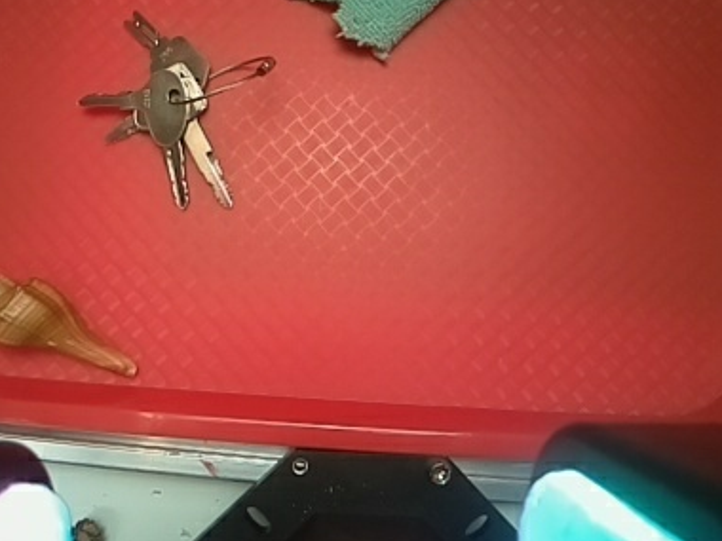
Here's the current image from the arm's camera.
From where this photo was taken, how far away is the point at (71, 167)? (Unit: m)

0.276 m

Tell me the distance between the point at (620, 346) and the keys at (168, 111). (Unit: m)

0.231 m

How far is the keys at (168, 111) from where the picture was taken? (Unit: m)

0.276 m

Can you tell how far the point at (263, 450) is from the camera? (Unit: m)

0.276 m

At what distance from the camera does the point at (274, 439) appear? (Unit: m)

0.270 m

Distance of the point at (485, 338) from the lens? (Unit: m)

0.290 m

For the log: distance between the point at (485, 338) and the point at (274, 439)? (Unit: m)

0.104 m

